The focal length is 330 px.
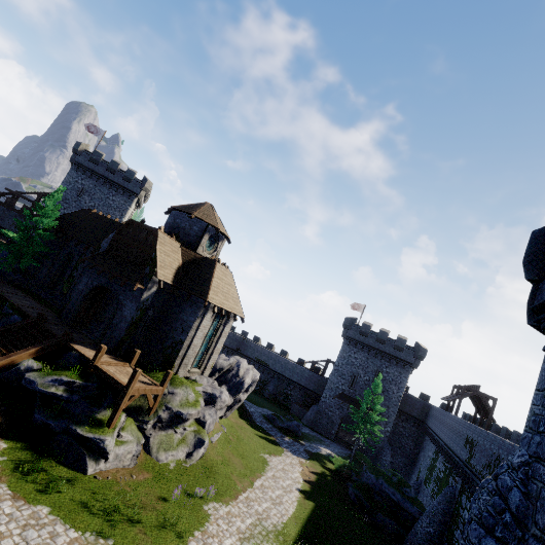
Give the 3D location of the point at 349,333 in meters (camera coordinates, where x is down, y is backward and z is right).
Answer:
(9.22, -51.48, 11.49)

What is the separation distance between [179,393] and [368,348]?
3525 cm

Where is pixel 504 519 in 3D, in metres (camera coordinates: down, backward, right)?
(5.74, -8.28, 5.37)

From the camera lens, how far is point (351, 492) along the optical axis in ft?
99.6

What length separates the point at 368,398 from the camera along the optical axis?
41160mm

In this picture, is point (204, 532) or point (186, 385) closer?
point (204, 532)

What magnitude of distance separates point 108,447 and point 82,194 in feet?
134

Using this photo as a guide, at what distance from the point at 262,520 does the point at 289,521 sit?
2395mm

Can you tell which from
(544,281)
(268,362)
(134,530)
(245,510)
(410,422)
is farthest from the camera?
(268,362)

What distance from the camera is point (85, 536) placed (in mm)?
12759

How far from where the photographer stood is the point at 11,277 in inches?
1069

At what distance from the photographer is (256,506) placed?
21.0 m

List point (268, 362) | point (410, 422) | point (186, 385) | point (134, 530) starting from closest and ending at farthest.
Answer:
point (134, 530), point (186, 385), point (410, 422), point (268, 362)

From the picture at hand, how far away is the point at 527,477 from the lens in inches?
334

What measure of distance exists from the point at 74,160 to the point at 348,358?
4967 centimetres

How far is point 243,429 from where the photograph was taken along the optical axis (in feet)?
107

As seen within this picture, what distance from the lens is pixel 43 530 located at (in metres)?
12.1

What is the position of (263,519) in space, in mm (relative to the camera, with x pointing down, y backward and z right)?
(14400, -20004, -598)

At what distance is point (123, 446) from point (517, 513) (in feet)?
56.1

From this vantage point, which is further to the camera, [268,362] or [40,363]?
[268,362]

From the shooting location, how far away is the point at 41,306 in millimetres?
24929

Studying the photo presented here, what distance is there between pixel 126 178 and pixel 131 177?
0.62 m

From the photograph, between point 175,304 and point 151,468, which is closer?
point 151,468
